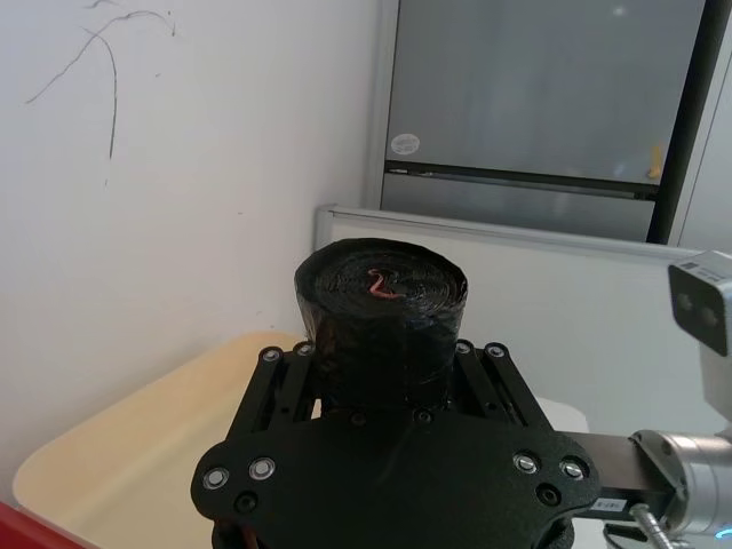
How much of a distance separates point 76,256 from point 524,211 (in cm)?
86.7

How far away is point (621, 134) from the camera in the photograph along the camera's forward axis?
92.9 cm

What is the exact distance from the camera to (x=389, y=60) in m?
0.977

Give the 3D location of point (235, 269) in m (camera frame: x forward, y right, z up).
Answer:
(0.658, -0.189, 0.010)

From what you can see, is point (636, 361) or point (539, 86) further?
point (539, 86)

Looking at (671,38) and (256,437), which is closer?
(256,437)

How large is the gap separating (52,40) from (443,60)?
801mm

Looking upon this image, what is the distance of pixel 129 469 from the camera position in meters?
0.456

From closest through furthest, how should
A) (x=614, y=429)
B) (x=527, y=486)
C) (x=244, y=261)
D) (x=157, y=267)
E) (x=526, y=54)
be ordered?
(x=527, y=486) < (x=157, y=267) < (x=244, y=261) < (x=614, y=429) < (x=526, y=54)

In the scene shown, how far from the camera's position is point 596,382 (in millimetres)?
770

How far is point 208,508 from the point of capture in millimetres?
106

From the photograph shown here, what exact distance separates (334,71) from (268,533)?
0.828 metres

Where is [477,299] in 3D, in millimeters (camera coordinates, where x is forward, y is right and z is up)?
(796, 199, -41)

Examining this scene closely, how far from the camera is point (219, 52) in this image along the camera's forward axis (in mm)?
526

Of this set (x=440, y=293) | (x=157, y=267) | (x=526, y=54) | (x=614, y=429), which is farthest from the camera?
(x=526, y=54)

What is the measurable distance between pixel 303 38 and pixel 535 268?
52.4 cm

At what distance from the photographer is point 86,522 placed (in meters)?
0.406

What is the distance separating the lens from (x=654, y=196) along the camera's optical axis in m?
0.941

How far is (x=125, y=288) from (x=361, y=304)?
0.439m

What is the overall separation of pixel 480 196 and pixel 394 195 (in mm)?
200

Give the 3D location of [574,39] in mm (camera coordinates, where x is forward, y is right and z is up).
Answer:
(913, 430, 484)

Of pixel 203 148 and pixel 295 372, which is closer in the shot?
pixel 295 372

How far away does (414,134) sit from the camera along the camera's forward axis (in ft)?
3.356
